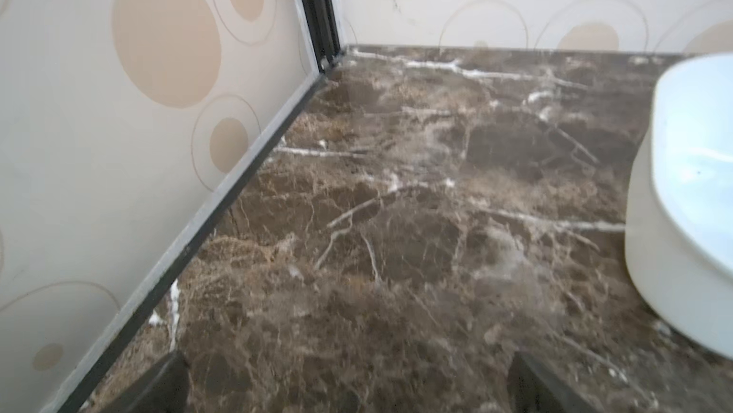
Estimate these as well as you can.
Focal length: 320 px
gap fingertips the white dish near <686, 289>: 155 mm
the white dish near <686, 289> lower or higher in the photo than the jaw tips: higher
